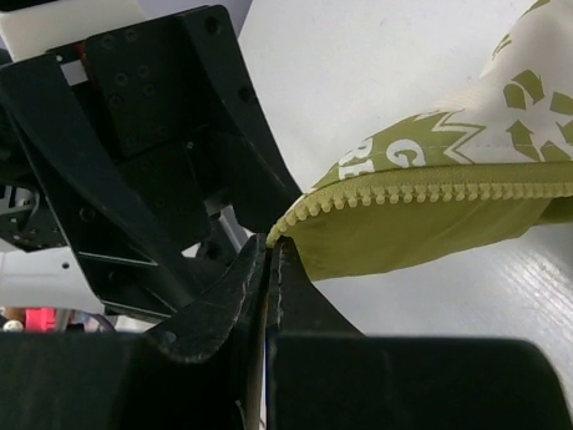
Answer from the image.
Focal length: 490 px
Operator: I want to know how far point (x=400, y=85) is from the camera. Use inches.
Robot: Roughly 15.1 in from the viewpoint.
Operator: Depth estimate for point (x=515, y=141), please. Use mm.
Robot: Depth: 134 mm.
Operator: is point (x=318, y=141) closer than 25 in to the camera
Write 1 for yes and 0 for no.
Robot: 1
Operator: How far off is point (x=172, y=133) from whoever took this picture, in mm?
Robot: 207 mm or so.
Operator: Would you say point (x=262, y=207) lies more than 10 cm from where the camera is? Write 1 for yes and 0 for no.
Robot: 1
